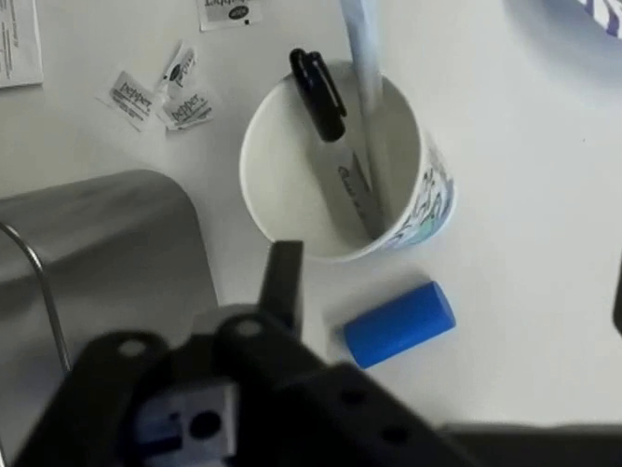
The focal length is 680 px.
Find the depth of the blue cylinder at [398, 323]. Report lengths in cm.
39.7 centimeters
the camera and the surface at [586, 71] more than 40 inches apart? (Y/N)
N
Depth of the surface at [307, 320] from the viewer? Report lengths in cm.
43.4 centimeters
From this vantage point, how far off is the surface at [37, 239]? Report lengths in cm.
28.6 centimeters
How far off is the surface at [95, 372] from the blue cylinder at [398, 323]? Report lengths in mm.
304 millimeters
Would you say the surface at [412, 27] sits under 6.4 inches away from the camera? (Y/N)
N
